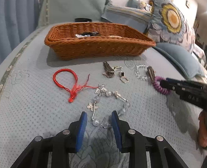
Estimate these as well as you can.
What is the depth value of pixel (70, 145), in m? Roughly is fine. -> 0.06 meters
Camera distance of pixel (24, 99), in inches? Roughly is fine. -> 5 inches
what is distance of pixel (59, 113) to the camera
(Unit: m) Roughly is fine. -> 0.12 meters
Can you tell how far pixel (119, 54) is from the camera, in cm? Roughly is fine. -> 25 centimeters
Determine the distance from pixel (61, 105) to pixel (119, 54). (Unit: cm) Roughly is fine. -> 19 centimeters
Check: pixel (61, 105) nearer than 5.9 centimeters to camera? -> No
